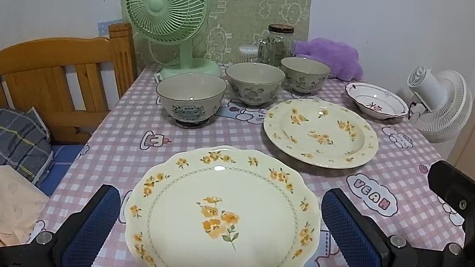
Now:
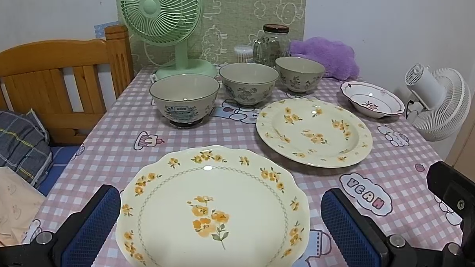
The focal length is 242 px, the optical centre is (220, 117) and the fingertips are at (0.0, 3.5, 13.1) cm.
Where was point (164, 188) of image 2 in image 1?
[173, 189]
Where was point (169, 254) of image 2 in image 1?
[179, 256]
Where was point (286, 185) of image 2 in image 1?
[295, 186]
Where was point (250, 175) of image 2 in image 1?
[259, 176]
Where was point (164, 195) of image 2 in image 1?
[173, 195]
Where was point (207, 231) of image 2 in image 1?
[217, 232]
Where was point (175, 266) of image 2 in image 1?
out of view
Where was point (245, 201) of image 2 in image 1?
[255, 202]
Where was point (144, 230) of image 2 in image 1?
[154, 232]
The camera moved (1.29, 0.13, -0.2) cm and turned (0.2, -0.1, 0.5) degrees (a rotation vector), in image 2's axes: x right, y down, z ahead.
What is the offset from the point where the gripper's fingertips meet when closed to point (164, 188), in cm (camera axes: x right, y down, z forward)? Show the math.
Match in image 1: (173, 189)
Lens distortion: small
With the camera's turn undone = (173, 189) rotated by (-0.2, 0.1, -0.5) degrees = (174, 190)
Shift in x = 174 - 164 = 10 px
Pixels from centre = 174 - 220 = -46 px
Depth = (focal length * move right - pixels from centre * move ahead) / shift = (242 * 1.29 - (-46) * (-0.2)) / 10 = (312.18 - 9.2) / 10 = 302.98 / 10 = 30.3 cm
Right of the camera: about -7.3 cm
Down from the camera: about 9.4 cm
From the fingertips = (right, down, depth) - fingertips = (-7.3, 9.4, 30.3) - (0.0, 3.5, 13.1) = (-7.3, 5.9, 17.2) cm
Between the fingers? no
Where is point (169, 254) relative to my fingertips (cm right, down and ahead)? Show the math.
Match in image 1: (179, 256)
Lens distortion: too large to triangulate
Estimated depth: about 21.9 cm
Right of the camera: about -5.3 cm
Down from the camera: about 14.3 cm
From the fingertips = (right, down, depth) - fingertips = (-5.3, 14.3, 21.9) - (0.0, 3.5, 13.1) = (-5.3, 10.8, 8.8) cm
Between the fingers? no
